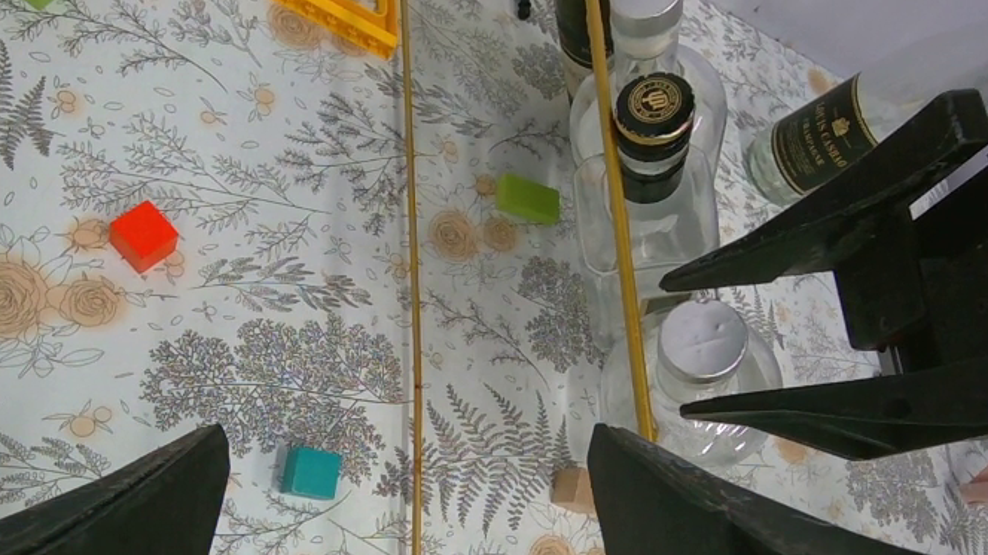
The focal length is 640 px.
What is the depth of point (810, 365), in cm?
61.0
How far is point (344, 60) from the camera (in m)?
0.455
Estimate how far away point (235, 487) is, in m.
0.355
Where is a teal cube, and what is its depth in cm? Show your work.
Pixel: (311, 467)
Endpoints: (284, 468), (336, 478)
Apparent size = √((336 - 284)² + (478 - 468)²) = 53 px
Real size ≈ 2.9 cm
Depth = focal length · real size / apparent size = 640 · 2.9 / 53 = 35.0 cm
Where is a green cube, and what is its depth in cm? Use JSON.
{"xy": [527, 200], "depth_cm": 48.9}
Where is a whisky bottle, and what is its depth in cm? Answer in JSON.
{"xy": [987, 55], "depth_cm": 49.9}
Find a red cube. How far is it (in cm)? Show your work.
Pixel: (140, 232)
Endpoints: (127, 213), (160, 260)
Apparent size = √((160 - 127)² + (260 - 213)²) = 57 px
Real size ≈ 3.0 cm
Depth = focal length · real size / apparent size = 640 · 3.0 / 57 = 33.7 cm
